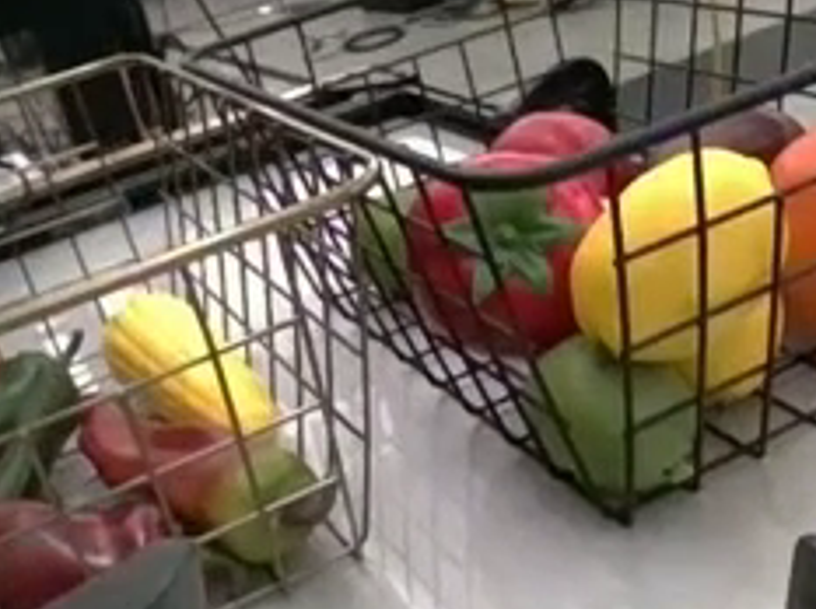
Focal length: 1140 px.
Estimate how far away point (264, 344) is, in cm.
52.4
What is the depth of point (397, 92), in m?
0.81
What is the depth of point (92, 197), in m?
0.79
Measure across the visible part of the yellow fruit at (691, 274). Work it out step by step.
Actual size ~ 5.1 cm
Endpoints: (628, 189), (730, 327)
Size in the image = sqrt((730 - 628)**2 + (327 - 189)**2) = 172 px
